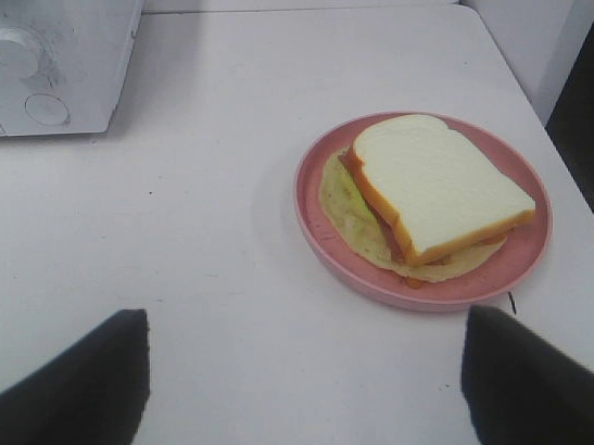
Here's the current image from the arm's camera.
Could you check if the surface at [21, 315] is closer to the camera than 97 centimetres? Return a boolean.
True

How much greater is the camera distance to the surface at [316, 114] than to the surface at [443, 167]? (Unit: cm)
13.3 centimetres

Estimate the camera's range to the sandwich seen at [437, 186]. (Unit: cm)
41.3 centimetres

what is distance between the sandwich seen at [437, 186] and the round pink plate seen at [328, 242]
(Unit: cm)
9.8 centimetres

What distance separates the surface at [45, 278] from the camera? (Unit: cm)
43.0 centimetres

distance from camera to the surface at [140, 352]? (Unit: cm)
11.4 centimetres

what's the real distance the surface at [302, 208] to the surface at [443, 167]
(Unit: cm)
11.8 centimetres

